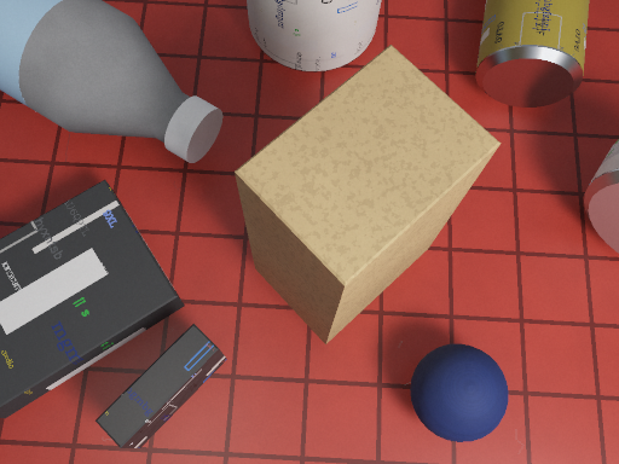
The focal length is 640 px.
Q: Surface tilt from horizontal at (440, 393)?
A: about 35 deg
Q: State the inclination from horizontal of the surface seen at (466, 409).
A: about 24 deg
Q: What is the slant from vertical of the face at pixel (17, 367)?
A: about 90 deg
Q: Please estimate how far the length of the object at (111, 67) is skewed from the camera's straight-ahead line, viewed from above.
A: about 62 deg
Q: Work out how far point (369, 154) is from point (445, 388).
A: about 115 mm
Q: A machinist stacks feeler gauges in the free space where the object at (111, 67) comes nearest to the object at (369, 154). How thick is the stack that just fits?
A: about 55 mm
